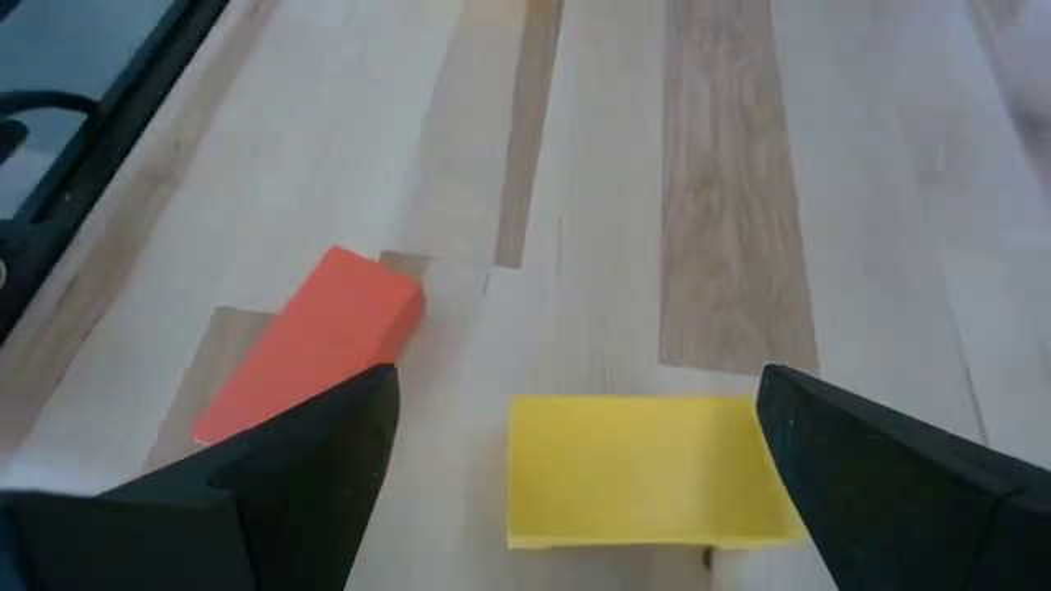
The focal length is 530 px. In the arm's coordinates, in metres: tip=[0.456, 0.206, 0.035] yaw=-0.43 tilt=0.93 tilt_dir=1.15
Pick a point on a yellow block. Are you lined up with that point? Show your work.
Yellow block: at (641, 470)
Spot straight below the gripper: (580, 402)
Gap right in the image ≈ 0.011 m
Gap up in the image ≈ -0.015 m
Image right, in the arm's axes = (cos(yaw), sin(yaw)) = (cos(-0.43), sin(-0.43)) = (0.909, -0.417)
Image up, in the arm's axes = (-sin(yaw), cos(yaw)) = (0.417, 0.909)
Move = gap right · image right + gap up · image up = 0.011 · (0.909, -0.417) + (-0.015) · (0.417, 0.909) = (0.004, -0.018) m
Goal = tip + move = (0.456, 0.206) + (0.004, -0.018) = (0.460, 0.188) m
Distance to move = √(0.004² + (-0.018)²) = 0.018 m
Lined up (within 0.02 m)? 0.018 < 0.02, so yes
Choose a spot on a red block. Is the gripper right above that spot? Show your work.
Red block: at (312, 350)
Spot straight below the gripper: (580, 402)
Gap right in the image ≈ -0.066 m
Gap up in the image ≈ 0.017 m
Image right, in the arm's axes = (cos(yaw), sin(yaw)) = (cos(-0.43), sin(-0.43)) = (0.909, -0.417)
Image up, in the arm's axes = (-sin(yaw), cos(yaw)) = (0.417, 0.909)
Move = gap right · image right + gap up · image up = -0.066 · (0.909, -0.417) + 0.017 · (0.417, 0.909) = (-0.053, 0.043) m
Goal = tip + move = (0.456, 0.206) + (-0.053, 0.043) = (0.403, 0.249) m
Distance to move = √((-0.053)² + 0.043²) = 0.068 m
Lined up (within 0.02 m)? 0.068 ≥ 0.02, so no
